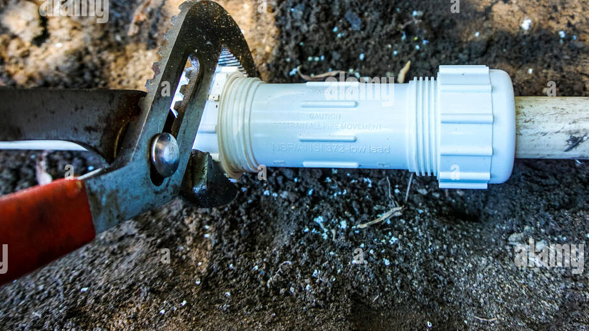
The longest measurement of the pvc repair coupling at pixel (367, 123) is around 5 in.
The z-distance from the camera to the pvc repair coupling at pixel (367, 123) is 9 in.
